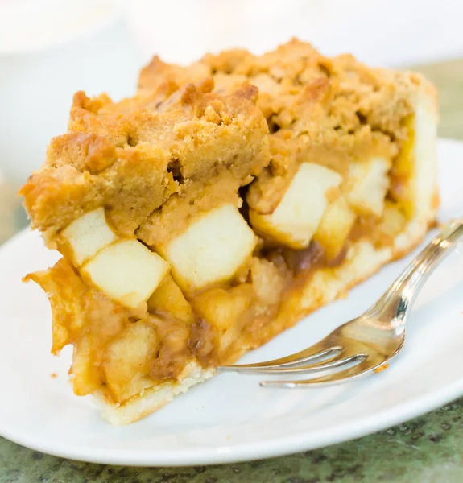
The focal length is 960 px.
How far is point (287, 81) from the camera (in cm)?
24.6
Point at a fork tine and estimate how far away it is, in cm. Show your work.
Location: (301, 369)
Endpoints: (240, 373), (365, 356)
Size in pixels = sqrt((365 - 240)**2 + (373 - 356)**2) = 126 px
True size ~ 2.7 cm
Depth = focal length * true size / size in pixels = 960 * 2.7 / 126 = 20.6 cm
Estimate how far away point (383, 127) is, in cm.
25.1
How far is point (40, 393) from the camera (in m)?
0.219
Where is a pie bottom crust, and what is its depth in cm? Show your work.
Location: (301, 303)
Endpoints: (110, 422), (434, 219)
Size in pixels = sqrt((434 - 110)**2 + (422 - 219)**2) = 382 px
True size ~ 9.7 cm
Depth = focal length * true size / size in pixels = 960 * 9.7 / 382 = 24.4 cm
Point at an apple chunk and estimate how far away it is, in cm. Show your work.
Location: (299, 207)
Endpoints: (273, 238), (329, 169)
Size in pixels = sqrt((329 - 273)**2 + (238 - 169)**2) = 89 px
True size ~ 2.2 cm
Depth = focal length * true size / size in pixels = 960 * 2.2 / 89 = 23.7 cm
